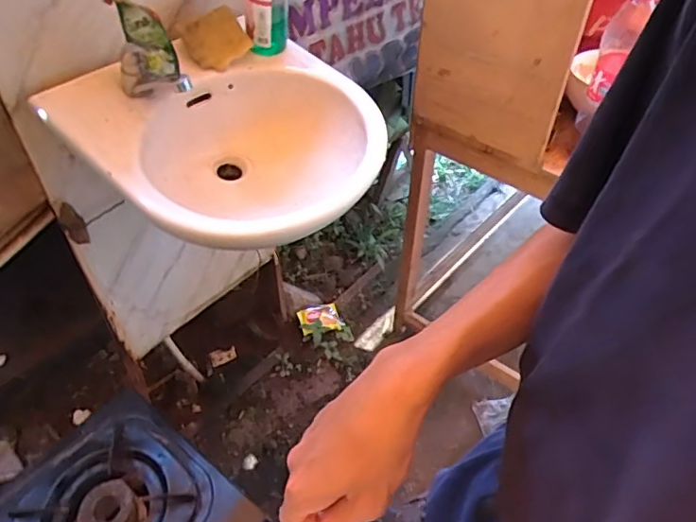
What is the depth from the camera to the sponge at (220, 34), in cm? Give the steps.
Edge pixels: (189, 56), (240, 24)
Real size across the line of sight ≈ 9.9 cm
Size in the image = √((240 − 189)² + (56 − 24)²) = 60 px
Focal length ≈ 540 px
Distance = focal length × real size / size in the image = 540 × 9.9 / 60 = 89.1 cm
